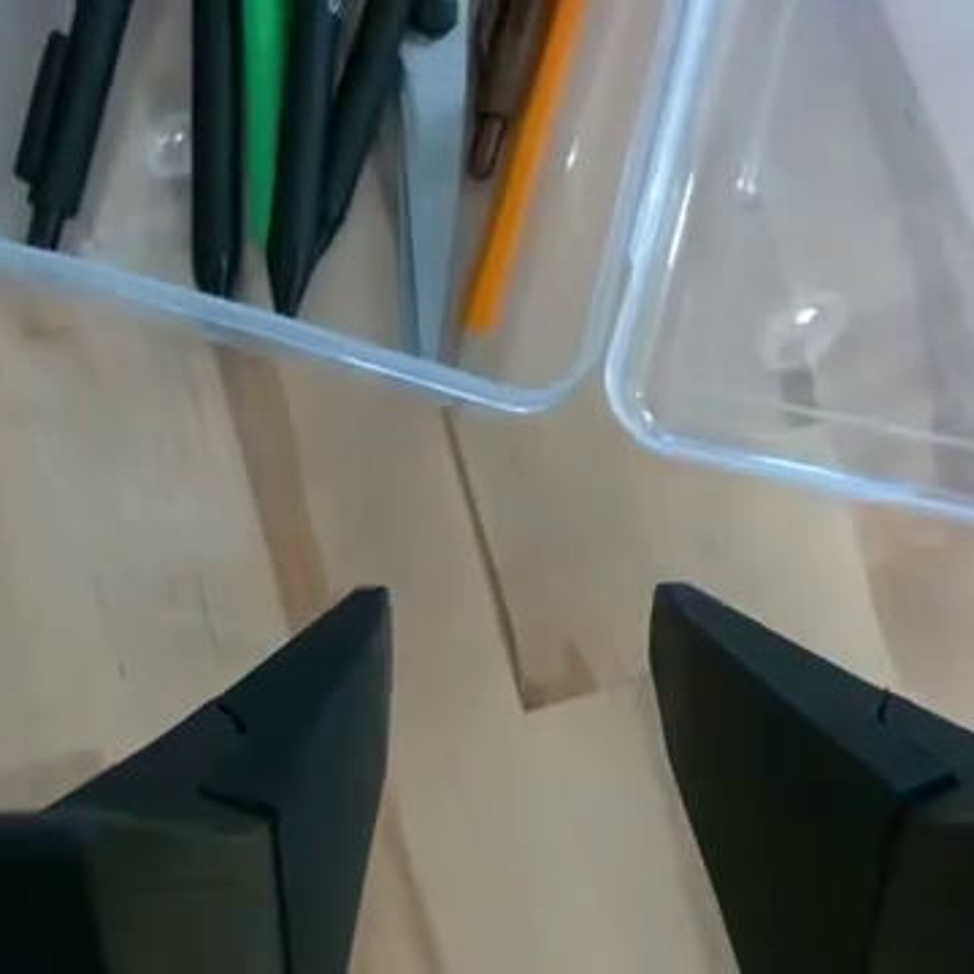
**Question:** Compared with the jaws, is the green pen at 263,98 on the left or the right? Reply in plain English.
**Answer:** Left.

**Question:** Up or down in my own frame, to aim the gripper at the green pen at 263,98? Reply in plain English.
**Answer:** You'd move up.

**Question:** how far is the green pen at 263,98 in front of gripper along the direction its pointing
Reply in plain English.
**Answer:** 4.0 inches from the fingertips.

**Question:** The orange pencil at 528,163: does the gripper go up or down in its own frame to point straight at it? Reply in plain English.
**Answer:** The gripper should go up.

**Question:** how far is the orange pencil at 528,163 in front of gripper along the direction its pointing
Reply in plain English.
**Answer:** Around 4.5 inches to go.

